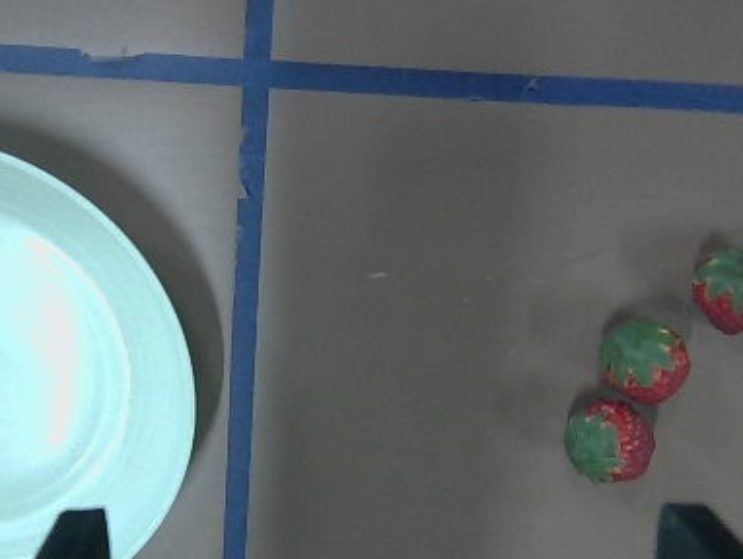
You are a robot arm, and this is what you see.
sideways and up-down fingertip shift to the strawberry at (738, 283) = Right: 13.5 cm, up: 1.4 cm.
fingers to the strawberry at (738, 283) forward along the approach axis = 17.4 cm.
